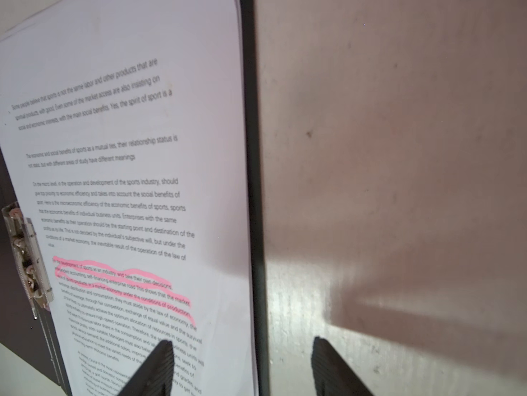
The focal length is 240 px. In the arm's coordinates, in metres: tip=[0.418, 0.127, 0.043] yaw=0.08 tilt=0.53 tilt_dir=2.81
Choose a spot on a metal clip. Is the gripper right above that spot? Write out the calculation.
Metal clip: at (27, 254)
Where the gripper would land: (265, 311)
Offset right in the picture ~ -0.228 m
Offset up in the picture ~ -0.015 m (measured parallel to the ground, though from here the point appears above the landing spot)
Picture right, in the arm's axes = (cos(yaw), sin(yaw)) = (cos(0.08), sin(0.08)) = (0.997, 0.080)
Picture up, in the arm's axes = (-sin(yaw), cos(yaw)) = (-0.080, 0.997)
Move = offset right * picture right + offset up * picture up = -0.228 * (0.997, 0.080) + (-0.015) * (-0.080, 0.997) = (-0.226, -0.033) m
Target = tip + move = (0.418, 0.127) + (-0.226, -0.033) = (0.192, 0.094) m
Length of the move = sqrt((-0.226)**2 + (-0.033)**2) = 0.228 m
Lined up (within 0.02 m)? 0.228 >= 0.02, so no
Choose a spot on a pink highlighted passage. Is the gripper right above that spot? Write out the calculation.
Pink highlighted passage: at (123, 278)
Where the gripper would land: (265, 311)
Offset right in the picture ~ -0.104 m
Offset up in the picture ~ -0.009 m (measured parallel to the ground, though from here the point appears above the landing spot)
Picture right, in the arm's axes = (cos(yaw), sin(yaw)) = (cos(0.08), sin(0.08)) = (0.997, 0.080)
Picture up, in the arm's axes = (-sin(yaw), cos(yaw)) = (-0.080, 0.997)
Move = offset right * picture right + offset up * picture up = -0.104 * (0.997, 0.080) + (-0.009) * (-0.080, 0.997) = (-0.103, -0.017) m
Target = tip + move = (0.418, 0.127) + (-0.103, -0.017) = (0.315, 0.110) m
Length of the move = sqrt((-0.103)**2 + (-0.017)**2) = 0.104 m
Lined up (within 0.02 m)? 0.104 >= 0.02, so no
